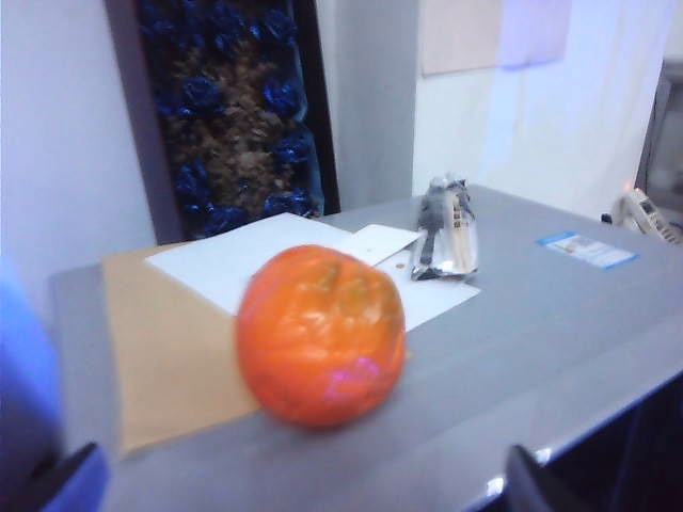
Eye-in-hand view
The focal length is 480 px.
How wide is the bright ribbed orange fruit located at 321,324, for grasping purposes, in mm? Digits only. 70
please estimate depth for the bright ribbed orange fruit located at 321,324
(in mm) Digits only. 182
